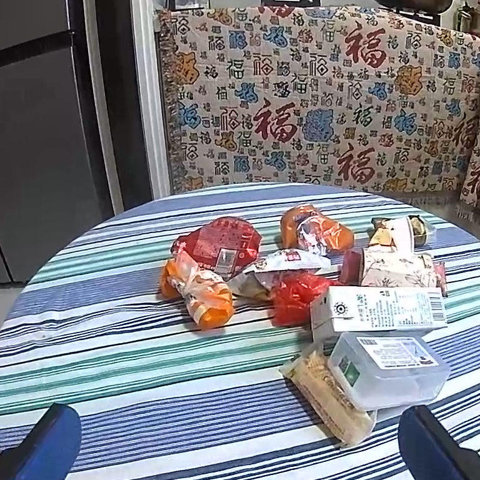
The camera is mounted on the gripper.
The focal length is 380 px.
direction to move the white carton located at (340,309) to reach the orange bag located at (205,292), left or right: left
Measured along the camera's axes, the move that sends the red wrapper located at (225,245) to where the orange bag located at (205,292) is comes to 1.8 cm to the left, 5.2 cm down and 6.0 cm back.
